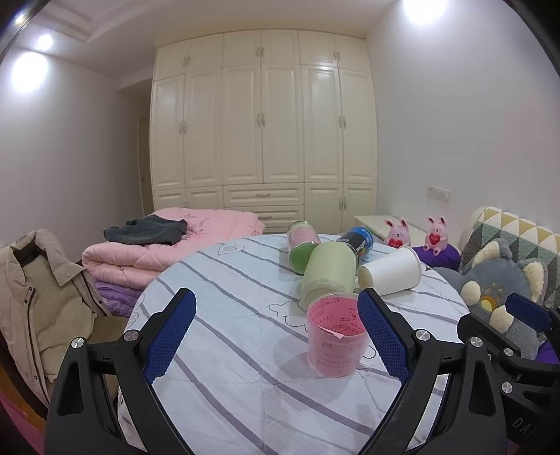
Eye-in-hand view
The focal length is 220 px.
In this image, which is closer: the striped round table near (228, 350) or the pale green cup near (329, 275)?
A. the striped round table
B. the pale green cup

A

